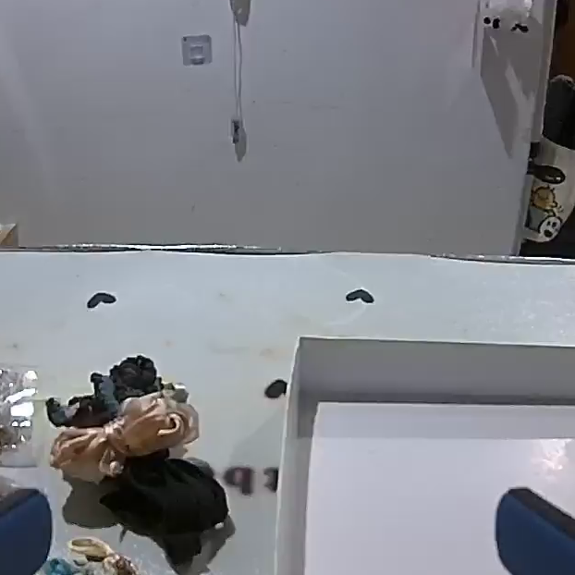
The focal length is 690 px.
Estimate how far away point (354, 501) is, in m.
0.450
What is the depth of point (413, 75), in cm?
124.3
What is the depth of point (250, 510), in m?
0.446
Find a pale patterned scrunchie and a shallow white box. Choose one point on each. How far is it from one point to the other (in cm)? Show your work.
Pale patterned scrunchie: pixel (153, 423), depth ≈ 41.9 cm
Shallow white box: pixel (405, 440), depth ≈ 50.1 cm
Offset across the image ≈ 17.3 cm
Depth offset = 50.1 - 41.9 = 8.2 cm
Total distance = √(offset across the image² + depth offset²) = √(17.3² + 8.2²) = 19.1 cm
